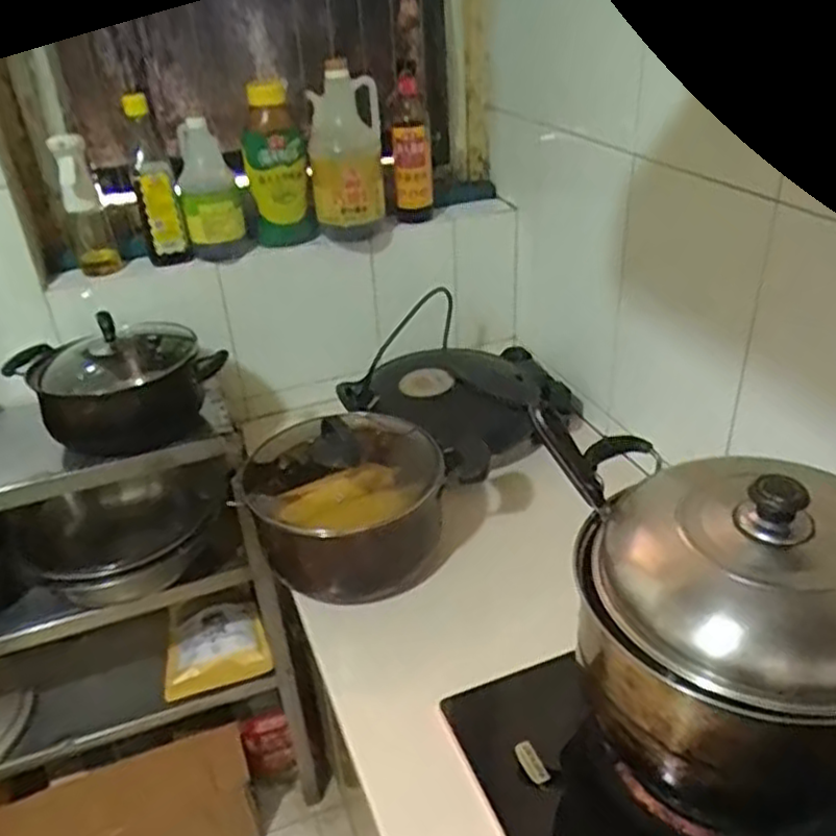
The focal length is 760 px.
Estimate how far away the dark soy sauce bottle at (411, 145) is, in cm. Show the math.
Edge pixels: (405, 69), (417, 222)
Physical size: about 24.0 cm
Apparent size = sqrt((417 - 405)^2 + (222 - 69)^2) = 153 px
Depth = focal length * physical size / apparent size = 760 * 24.0 / 153 = 119.2 cm
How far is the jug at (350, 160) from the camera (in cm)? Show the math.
Edge pixels: (339, 57), (350, 240)
Physical size: about 27.1 cm
Apparent size = sqrt((350 - 339)^2 + (240 - 57)^2) = 183 px
Depth = focal length * physical size / apparent size = 760 * 27.1 / 183 = 112.5 cm
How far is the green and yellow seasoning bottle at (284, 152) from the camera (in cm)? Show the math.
Edge pixels: (263, 79), (286, 247)
Physical size: about 24.9 cm
Apparent size = sqrt((286 - 263)^2 + (247 - 79)^2) = 170 px
Depth = focal length * physical size / apparent size = 760 * 24.9 / 170 = 111.3 cm
